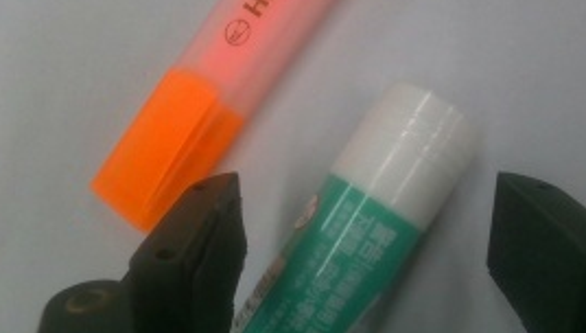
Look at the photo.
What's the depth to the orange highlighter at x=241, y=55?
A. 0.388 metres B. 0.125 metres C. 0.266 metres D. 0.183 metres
B.
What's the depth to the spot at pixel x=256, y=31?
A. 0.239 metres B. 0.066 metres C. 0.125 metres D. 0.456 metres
C.
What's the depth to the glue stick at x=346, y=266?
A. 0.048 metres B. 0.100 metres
B.
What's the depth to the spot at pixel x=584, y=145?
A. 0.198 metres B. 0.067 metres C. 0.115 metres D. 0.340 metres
C.
